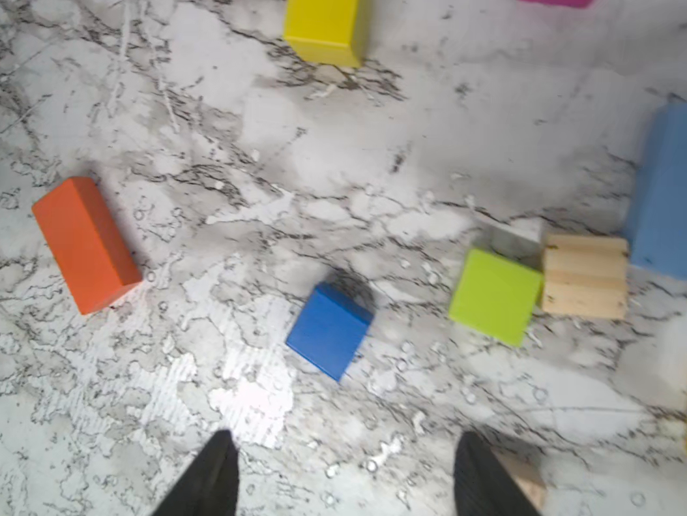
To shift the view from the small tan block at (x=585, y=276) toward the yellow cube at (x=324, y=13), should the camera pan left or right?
left
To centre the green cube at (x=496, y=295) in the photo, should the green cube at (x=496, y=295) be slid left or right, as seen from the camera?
left
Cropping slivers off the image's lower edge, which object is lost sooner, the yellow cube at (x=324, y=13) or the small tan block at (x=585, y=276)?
the small tan block
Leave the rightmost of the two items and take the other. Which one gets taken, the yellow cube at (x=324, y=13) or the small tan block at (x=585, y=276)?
the yellow cube
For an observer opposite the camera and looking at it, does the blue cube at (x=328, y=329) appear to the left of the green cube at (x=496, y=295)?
no
